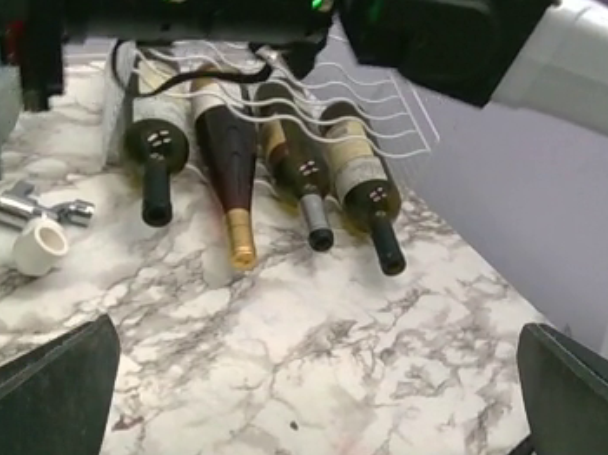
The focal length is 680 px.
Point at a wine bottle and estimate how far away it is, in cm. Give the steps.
Position in the image: (228, 138)
Edges: (209, 178), (254, 165)
Apparent size = sqrt((254 - 209)^2 + (178 - 165)^2) = 47 px
True size ≈ 5.3 cm
Depth = focal length * true size / apparent size = 680 * 5.3 / 47 = 76.7 cm
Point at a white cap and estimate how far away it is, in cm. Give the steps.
Position in the image: (42, 243)
Edges: (16, 268), (59, 225)
Apparent size = sqrt((59 - 16)^2 + (268 - 225)^2) = 61 px
True size ≈ 5.0 cm
Depth = focal length * true size / apparent size = 680 * 5.0 / 61 = 55.7 cm
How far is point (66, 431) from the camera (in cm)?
12.2
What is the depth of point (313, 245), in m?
0.753
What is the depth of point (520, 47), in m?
0.288
